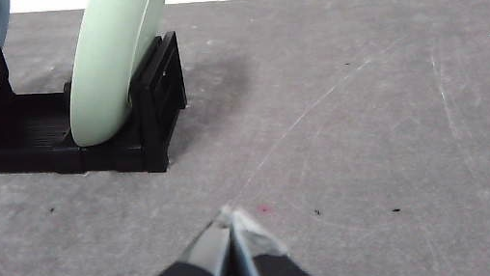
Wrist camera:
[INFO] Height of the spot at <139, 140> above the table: 0.025 m
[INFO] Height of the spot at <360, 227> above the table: 0.000 m
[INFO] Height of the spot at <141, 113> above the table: 0.054 m
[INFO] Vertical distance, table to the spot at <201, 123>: 0.000 m
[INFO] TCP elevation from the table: 0.119 m
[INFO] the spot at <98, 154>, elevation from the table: 0.016 m
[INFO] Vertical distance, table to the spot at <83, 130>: 0.057 m
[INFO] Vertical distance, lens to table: 0.214 m
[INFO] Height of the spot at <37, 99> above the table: 0.016 m
